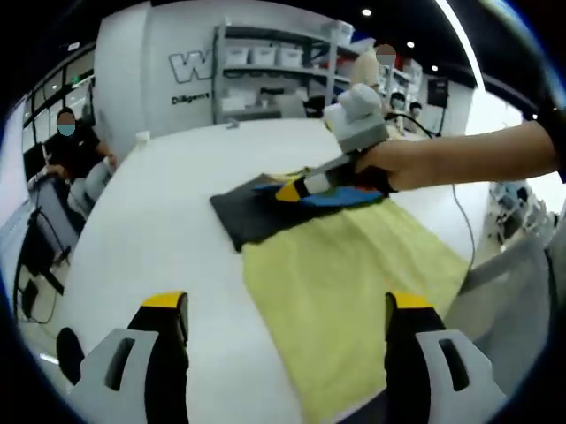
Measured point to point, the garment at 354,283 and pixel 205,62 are 2.866 m apart.
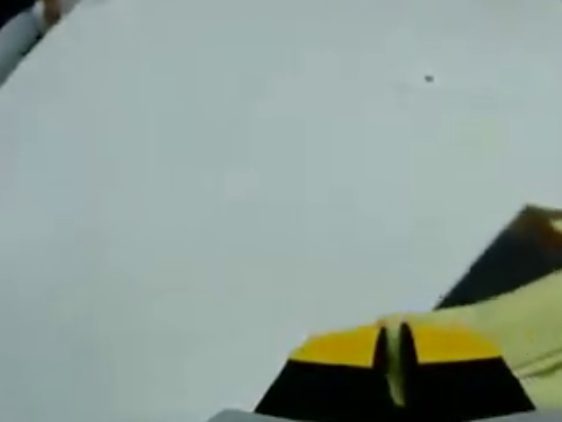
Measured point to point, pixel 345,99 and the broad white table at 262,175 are 0.106 m apart.
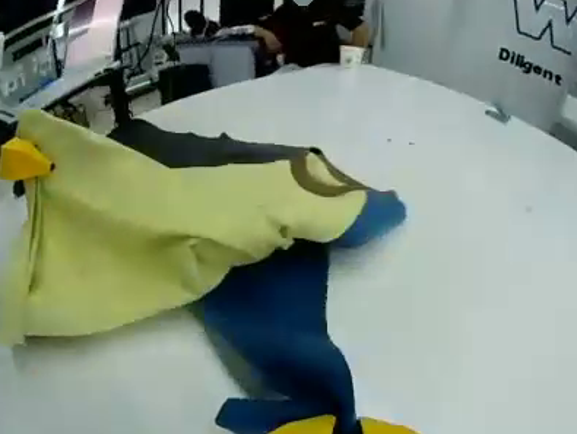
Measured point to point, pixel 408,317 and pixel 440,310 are 0.030 m apart.
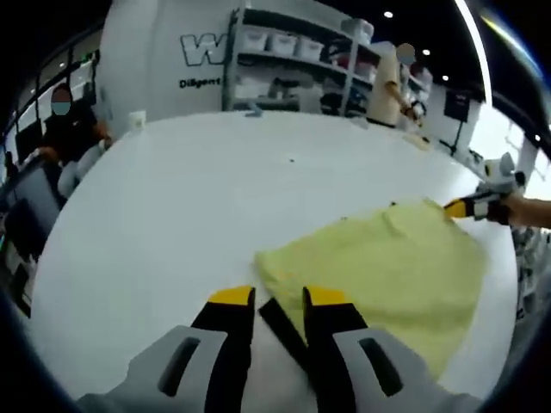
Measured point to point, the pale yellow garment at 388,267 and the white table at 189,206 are 0.247 m apart.
